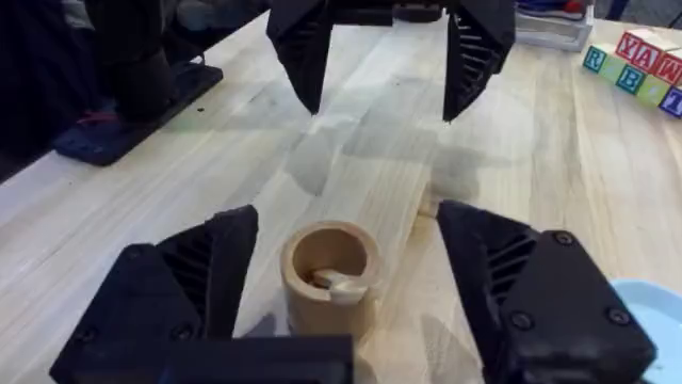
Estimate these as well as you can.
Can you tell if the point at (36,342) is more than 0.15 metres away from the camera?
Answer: Yes
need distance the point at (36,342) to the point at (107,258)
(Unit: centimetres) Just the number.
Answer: 6.7
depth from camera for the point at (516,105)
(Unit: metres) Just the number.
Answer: 0.470
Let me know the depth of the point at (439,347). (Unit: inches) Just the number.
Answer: 9.7
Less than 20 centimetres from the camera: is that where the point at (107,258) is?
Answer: No
